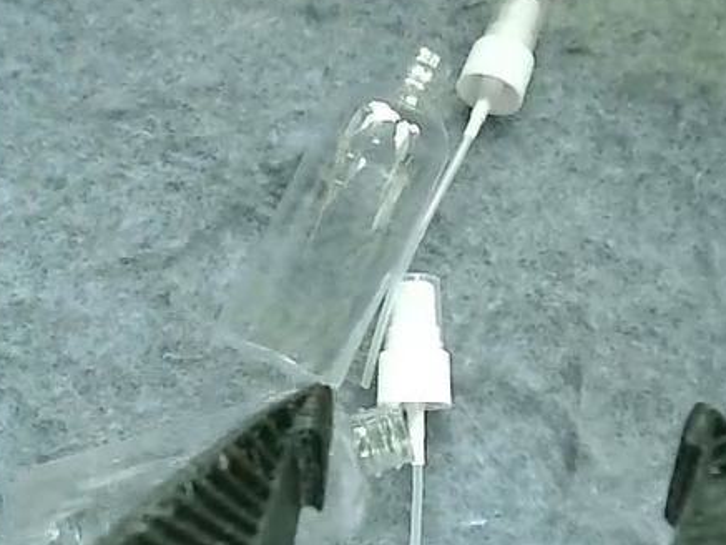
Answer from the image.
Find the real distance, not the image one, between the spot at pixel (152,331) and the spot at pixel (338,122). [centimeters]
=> About 10 cm.
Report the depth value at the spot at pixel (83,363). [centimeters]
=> About 25 cm.
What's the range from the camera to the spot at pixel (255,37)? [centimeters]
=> About 28 cm.
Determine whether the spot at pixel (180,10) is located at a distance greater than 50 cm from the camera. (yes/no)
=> No.
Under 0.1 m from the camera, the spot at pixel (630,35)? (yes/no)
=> No.
